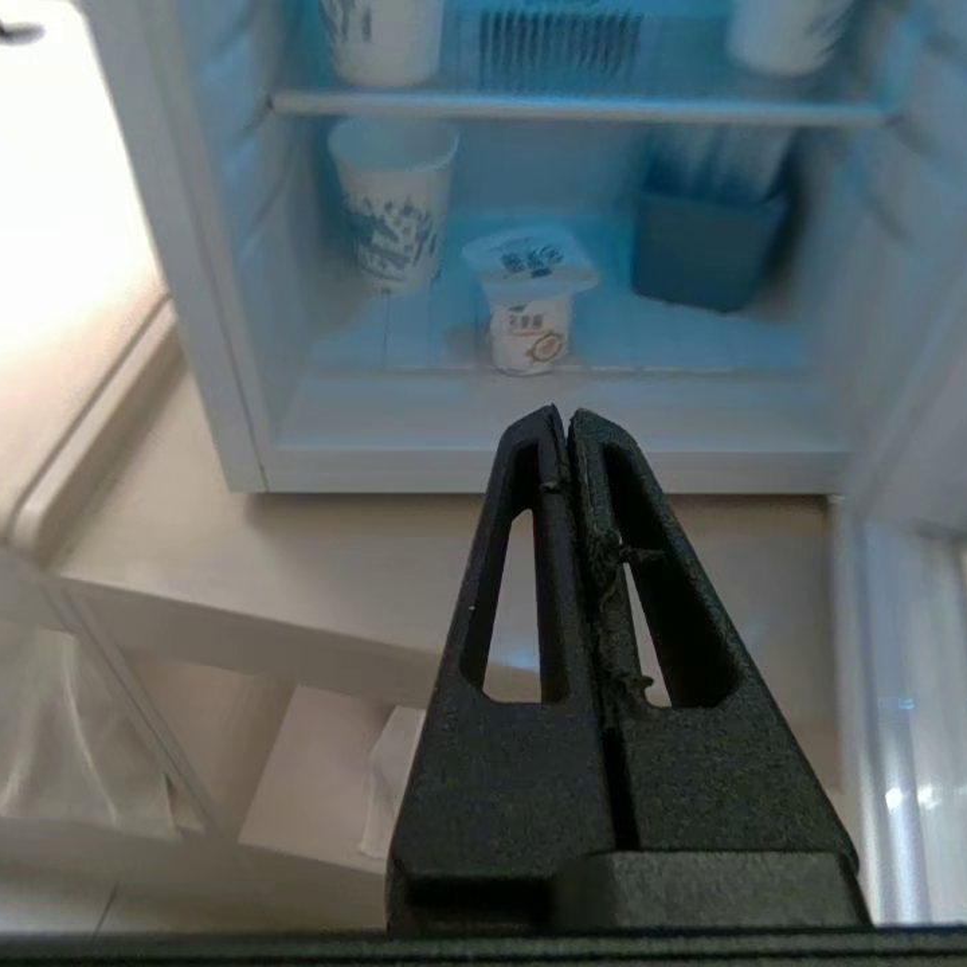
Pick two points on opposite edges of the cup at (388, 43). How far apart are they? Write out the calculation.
Physical size ≈ 5.2 cm
Opposite edges: (329, 43), (441, 43)
Size in pixels = 441 - 329 = 112 px
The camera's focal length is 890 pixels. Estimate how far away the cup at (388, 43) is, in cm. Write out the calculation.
Depth = focal length × physical size / size in pixels = 890 × 5.2 / 112 = 41.3 cm
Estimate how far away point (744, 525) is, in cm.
51.1
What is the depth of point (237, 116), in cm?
37.1
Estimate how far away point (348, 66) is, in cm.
41.7
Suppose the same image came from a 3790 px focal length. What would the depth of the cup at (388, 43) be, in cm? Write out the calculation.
Depth = focal length × physical size / size in pixels = 3790 × 5.2 / 112 = 176.0 cm
